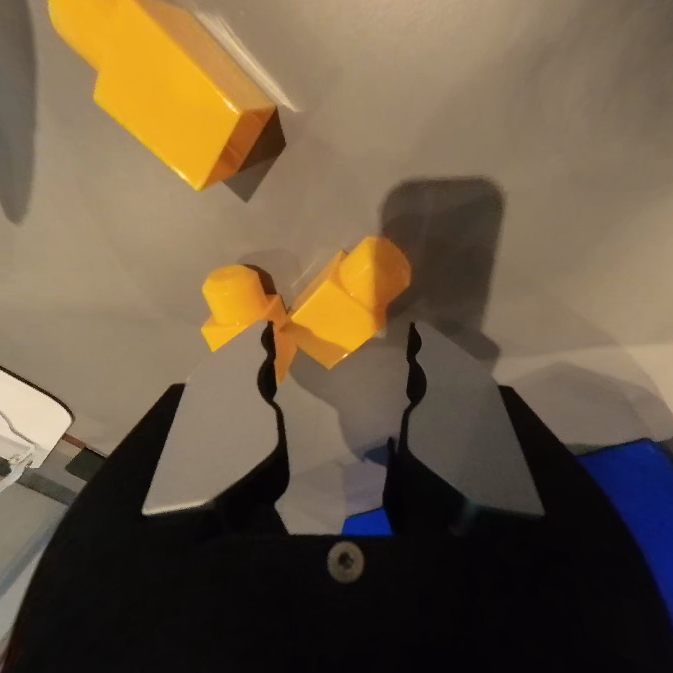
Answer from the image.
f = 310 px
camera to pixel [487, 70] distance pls 10.1 cm.
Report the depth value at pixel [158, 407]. 8.4 cm.
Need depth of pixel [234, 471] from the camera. 6.7 cm.
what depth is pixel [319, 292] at 12.7 cm.
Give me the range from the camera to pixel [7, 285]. 20.5 cm.
